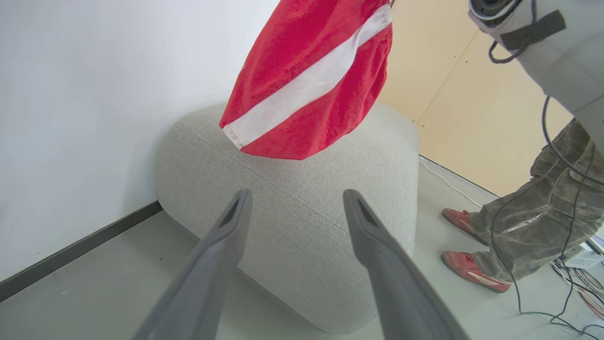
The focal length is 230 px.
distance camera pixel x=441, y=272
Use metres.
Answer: 0.945 m.
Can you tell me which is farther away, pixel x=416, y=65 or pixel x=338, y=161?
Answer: Pixel x=416, y=65.
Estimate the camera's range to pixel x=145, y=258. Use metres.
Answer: 0.558 m.
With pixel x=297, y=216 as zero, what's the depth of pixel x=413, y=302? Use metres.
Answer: -0.339 m.
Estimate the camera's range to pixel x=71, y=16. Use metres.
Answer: 0.282 m.
